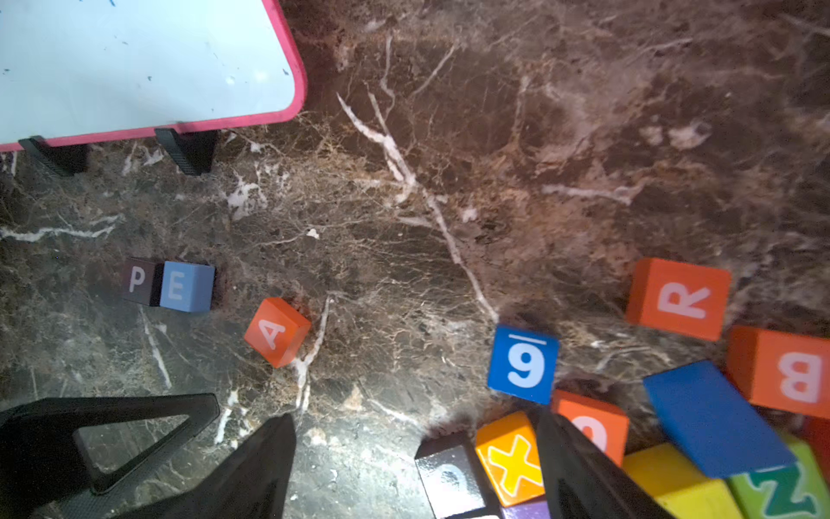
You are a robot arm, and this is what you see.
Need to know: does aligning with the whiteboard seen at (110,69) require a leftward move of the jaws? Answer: yes
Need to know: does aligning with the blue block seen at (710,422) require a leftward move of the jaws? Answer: no
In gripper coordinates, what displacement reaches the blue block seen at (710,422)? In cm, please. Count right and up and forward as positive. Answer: (12.5, -2.1, 2.0)
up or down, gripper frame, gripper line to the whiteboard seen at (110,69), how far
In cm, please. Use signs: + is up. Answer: 10.8
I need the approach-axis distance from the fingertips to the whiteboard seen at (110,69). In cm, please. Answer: 13.8
